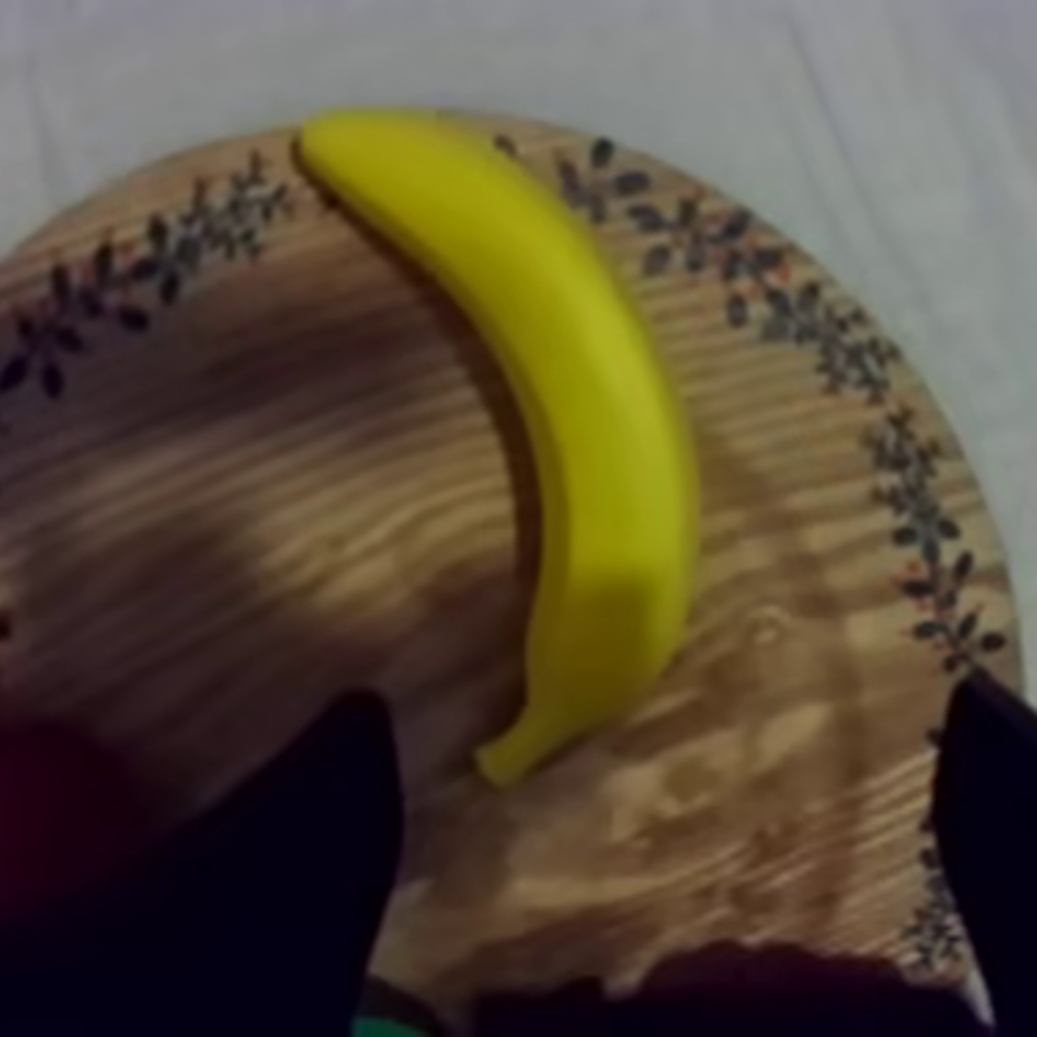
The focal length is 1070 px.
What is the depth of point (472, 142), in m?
0.225
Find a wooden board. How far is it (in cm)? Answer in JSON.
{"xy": [197, 461], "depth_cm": 23.3}
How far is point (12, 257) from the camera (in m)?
0.211
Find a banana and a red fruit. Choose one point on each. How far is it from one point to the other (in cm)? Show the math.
Banana: pixel (439, 191), depth ≈ 22.0 cm
Red fruit: pixel (28, 812), depth ≈ 19.8 cm
Offset across the image ≈ 16.2 cm
Depth offset = 22.0 - 19.8 = 2.2 cm
Straight-line distance = √(offset across the image² + depth offset²) = √(16.2² + 2.2²) = 16.3 cm
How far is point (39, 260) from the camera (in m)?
0.213
